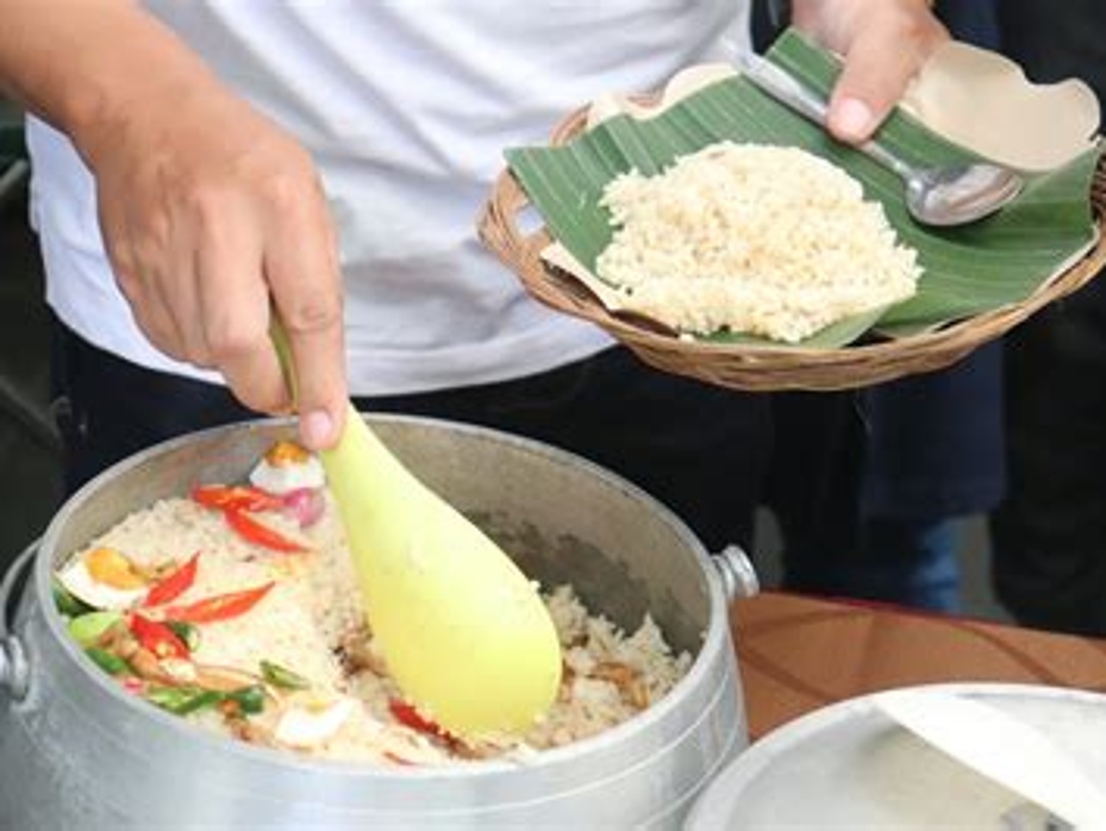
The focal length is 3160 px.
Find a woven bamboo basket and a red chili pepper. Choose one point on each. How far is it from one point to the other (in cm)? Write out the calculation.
Woven bamboo basket: pixel (773, 354), depth ~ 135.3 cm
Red chili pepper: pixel (220, 607), depth ~ 129.1 cm
Difference in the image plane ~ 25.2 cm
Depth difference = 135.3 - 129.1 = 6.2 cm
Total distance = sqrt(difference in the image plane**2 + depth difference**2) = sqrt(25.2**2 + 6.2**2) = 26.0 cm
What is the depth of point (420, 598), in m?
1.24
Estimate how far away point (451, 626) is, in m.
1.24
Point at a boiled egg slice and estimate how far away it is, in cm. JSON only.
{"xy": [104, 579], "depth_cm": 126.9}
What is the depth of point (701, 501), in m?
1.73
